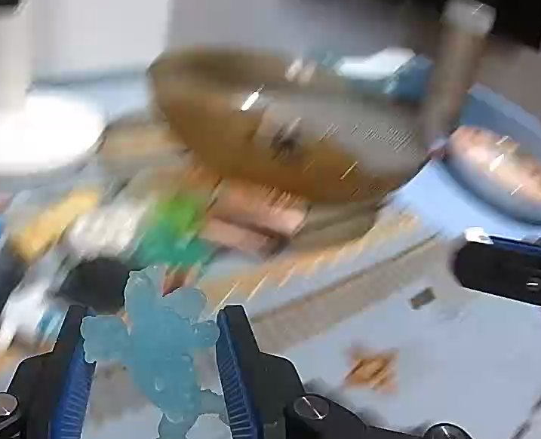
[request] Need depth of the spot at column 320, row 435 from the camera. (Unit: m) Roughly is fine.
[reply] 0.07 m.
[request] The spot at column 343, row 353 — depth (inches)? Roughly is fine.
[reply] 11 in.
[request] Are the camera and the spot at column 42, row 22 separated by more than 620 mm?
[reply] No.
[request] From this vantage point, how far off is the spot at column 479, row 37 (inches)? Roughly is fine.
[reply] 22 in.
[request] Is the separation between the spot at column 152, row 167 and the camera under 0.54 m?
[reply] Yes.
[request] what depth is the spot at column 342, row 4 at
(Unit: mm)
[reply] 671 mm.
